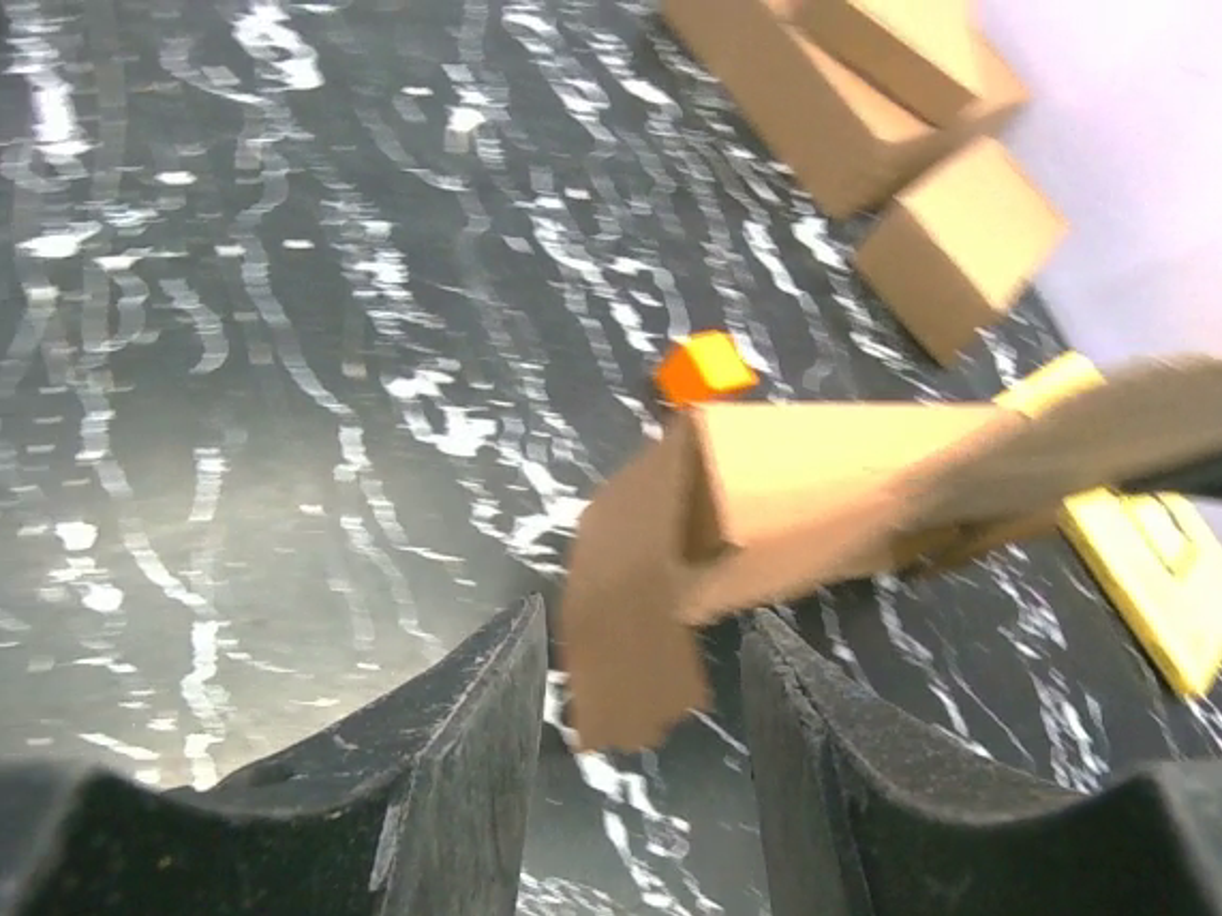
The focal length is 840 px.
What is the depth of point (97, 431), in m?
0.27
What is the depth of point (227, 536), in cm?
27.5
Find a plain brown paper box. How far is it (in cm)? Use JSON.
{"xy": [957, 245], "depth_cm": 50.9}
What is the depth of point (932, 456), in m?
0.34
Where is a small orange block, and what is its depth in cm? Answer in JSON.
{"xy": [700, 369], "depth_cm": 38.2}
